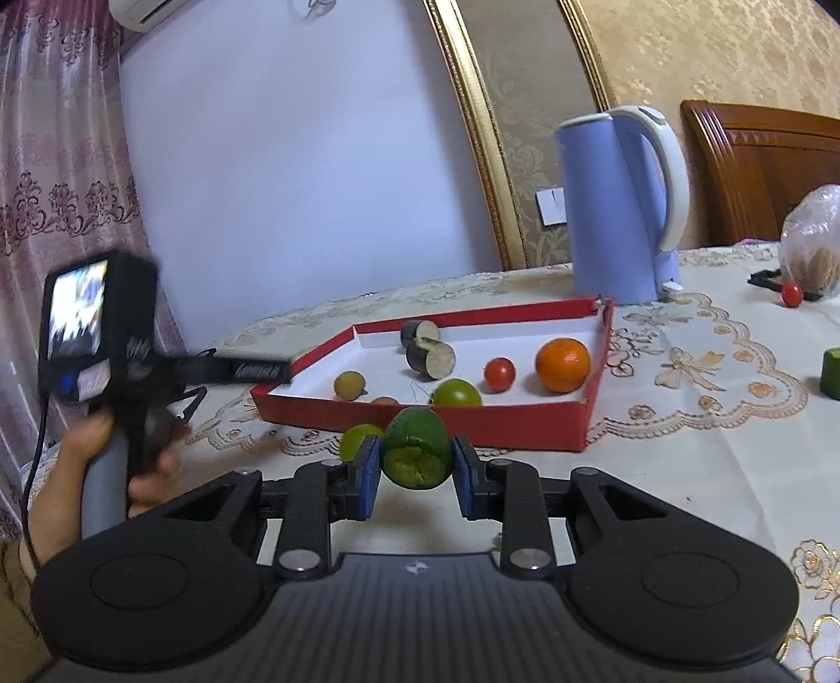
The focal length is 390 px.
Would you advise leaving a bigger empty area for the blue kettle than for the small red tomato at (500, 373) on a desk?
=> Yes
The small red tomato at (500, 373) is bigger than the blue kettle in real life: true or false?
=> False
